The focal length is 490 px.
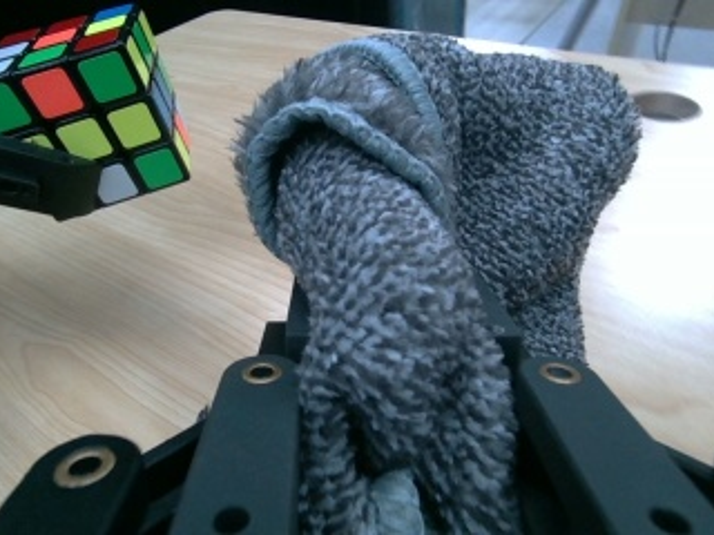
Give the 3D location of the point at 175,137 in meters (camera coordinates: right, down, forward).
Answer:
(-0.072, -0.052, 0.190)

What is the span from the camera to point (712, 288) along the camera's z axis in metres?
0.24

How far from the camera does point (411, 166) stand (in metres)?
0.08

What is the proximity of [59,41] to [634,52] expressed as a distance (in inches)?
64.73

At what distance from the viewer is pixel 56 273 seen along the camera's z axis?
0.28 meters

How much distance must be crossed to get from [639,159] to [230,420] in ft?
1.11

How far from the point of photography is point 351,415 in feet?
0.22

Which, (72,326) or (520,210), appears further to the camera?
(72,326)

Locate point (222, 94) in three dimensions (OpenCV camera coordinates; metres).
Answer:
(-0.125, -0.161, 0.445)

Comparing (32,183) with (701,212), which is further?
(701,212)

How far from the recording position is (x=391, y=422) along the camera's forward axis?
0.06m

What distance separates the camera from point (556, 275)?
106 millimetres

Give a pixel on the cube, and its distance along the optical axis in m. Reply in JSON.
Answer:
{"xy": [81, 94], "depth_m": 0.163}

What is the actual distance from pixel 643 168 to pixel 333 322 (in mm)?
315

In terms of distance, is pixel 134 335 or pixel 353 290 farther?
pixel 134 335

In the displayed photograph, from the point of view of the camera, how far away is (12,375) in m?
0.23

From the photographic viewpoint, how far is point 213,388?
0.709 ft

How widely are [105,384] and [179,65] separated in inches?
15.80

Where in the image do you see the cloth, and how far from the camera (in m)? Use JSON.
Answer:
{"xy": [429, 244], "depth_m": 0.070}
